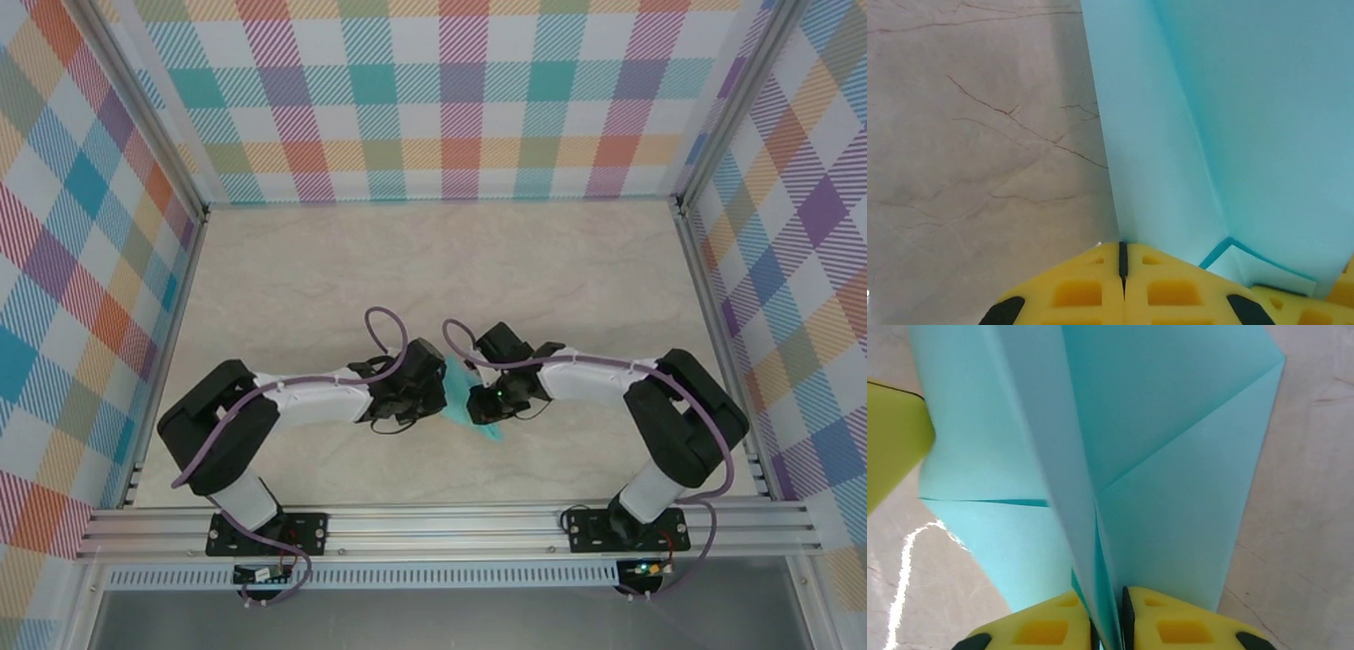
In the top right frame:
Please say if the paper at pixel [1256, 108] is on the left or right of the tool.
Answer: Going by the photo, right.
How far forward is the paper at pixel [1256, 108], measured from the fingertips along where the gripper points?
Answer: Around 16 millimetres to go.
